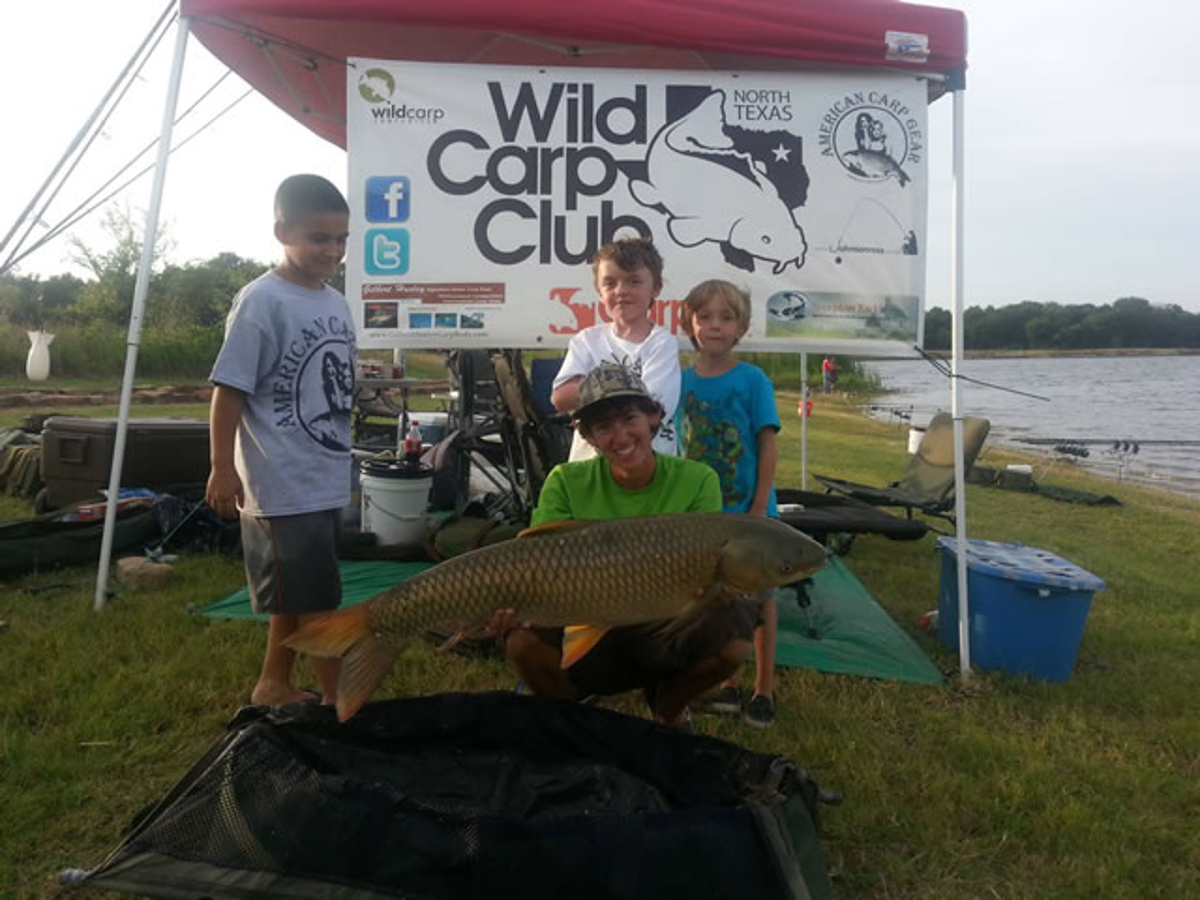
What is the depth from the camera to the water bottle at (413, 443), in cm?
580.9
